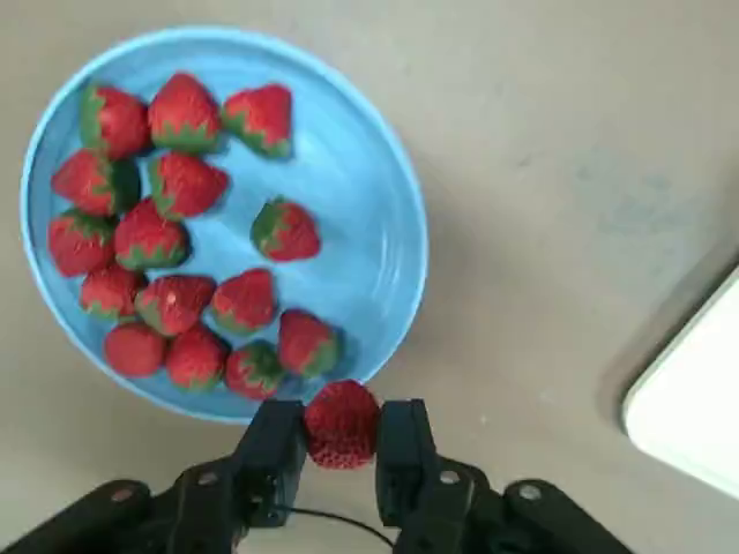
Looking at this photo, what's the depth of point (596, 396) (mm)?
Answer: Roughly 274 millimeters.
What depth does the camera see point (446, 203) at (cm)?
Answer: Roughly 23 centimeters.
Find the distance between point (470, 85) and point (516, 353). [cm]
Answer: Roughly 15 centimeters.
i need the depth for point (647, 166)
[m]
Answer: Roughly 0.23 meters.
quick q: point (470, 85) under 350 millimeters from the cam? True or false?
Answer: True.
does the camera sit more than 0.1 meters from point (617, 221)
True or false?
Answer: True.
